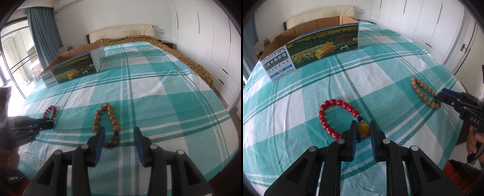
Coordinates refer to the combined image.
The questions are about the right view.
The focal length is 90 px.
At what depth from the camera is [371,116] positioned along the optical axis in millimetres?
137

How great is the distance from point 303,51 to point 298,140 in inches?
7.50

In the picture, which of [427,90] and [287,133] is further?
[427,90]

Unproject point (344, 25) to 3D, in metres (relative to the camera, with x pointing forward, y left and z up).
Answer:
(0.165, 0.043, 0.176)

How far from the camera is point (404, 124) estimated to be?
13.2 centimetres

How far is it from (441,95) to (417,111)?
64mm

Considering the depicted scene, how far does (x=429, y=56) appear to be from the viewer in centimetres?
28.4

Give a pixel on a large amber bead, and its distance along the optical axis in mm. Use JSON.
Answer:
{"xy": [363, 128], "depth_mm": 111}

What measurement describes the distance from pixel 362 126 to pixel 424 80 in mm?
196

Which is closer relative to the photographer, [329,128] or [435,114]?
[329,128]

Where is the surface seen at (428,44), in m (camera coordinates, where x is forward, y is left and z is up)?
(1.216, -1.264, 1.073)

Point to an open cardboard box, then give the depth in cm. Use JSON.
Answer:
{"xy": [310, 49], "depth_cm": 17.5}

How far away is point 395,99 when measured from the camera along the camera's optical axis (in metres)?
0.157

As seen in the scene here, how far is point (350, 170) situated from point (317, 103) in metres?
0.116

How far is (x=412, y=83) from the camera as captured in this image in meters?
0.176

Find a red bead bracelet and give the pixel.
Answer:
(334,114)

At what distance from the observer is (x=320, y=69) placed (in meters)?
0.191

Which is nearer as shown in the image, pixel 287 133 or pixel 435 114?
pixel 287 133

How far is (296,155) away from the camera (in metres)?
0.092

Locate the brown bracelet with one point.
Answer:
(423, 93)

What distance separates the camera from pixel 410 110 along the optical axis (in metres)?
0.146
